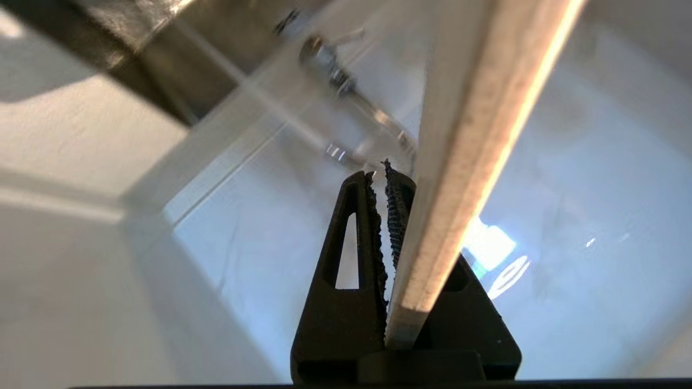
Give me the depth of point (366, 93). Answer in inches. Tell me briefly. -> The camera is 28.9 in from point (366, 93).
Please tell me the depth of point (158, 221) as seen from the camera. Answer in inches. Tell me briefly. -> Its depth is about 26.0 in.
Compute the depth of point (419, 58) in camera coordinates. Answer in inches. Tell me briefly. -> Depth: 29.5 in.
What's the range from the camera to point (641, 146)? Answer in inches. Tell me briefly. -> Close to 27.2 in.
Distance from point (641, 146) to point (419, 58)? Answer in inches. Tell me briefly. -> roughly 19.0 in
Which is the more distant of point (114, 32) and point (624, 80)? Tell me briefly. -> That would be point (624, 80).
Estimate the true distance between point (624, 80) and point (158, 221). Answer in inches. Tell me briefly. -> Estimated: 38.9 in.
